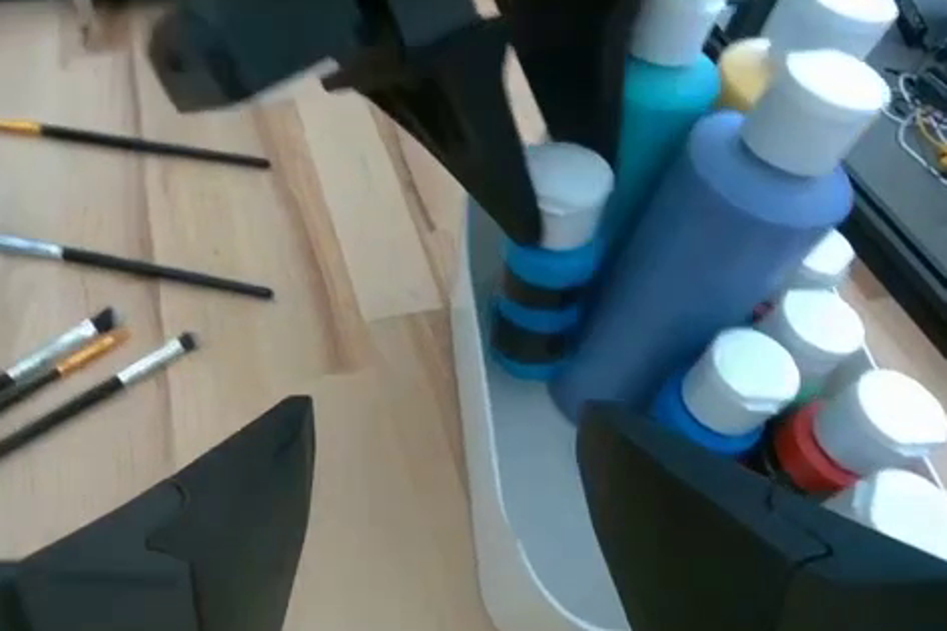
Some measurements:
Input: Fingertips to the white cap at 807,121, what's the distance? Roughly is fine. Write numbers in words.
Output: thirteen centimetres
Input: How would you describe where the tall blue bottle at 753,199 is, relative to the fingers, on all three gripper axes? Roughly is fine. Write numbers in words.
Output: right nine centimetres, up three centimetres and forward nine centimetres
